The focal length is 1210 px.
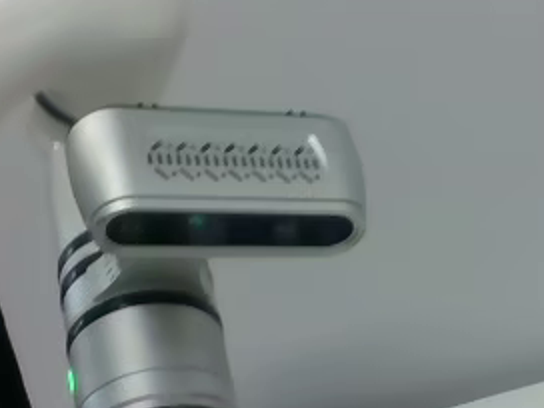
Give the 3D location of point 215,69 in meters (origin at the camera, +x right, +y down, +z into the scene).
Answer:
(-0.035, -0.082, 0.752)

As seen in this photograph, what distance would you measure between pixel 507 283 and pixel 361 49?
186mm

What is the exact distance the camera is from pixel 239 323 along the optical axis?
2.619ft

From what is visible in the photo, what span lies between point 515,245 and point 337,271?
0.392 feet

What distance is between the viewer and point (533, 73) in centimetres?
76.1

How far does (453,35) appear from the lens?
0.752 meters

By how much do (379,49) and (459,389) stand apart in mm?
240

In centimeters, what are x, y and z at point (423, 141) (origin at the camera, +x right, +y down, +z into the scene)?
(9.6, -4.0, 77.1)

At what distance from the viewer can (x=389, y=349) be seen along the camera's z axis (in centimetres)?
80.8

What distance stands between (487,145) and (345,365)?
6.90 inches

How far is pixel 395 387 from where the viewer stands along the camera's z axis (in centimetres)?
81.5

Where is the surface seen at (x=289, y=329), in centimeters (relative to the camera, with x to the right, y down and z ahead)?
(1.1, 8.3, 80.1)

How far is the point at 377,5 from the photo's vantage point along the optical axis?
29.34 inches

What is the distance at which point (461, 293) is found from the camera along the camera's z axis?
80.0cm

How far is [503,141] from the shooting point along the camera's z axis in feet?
2.535

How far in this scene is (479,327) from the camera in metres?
0.807
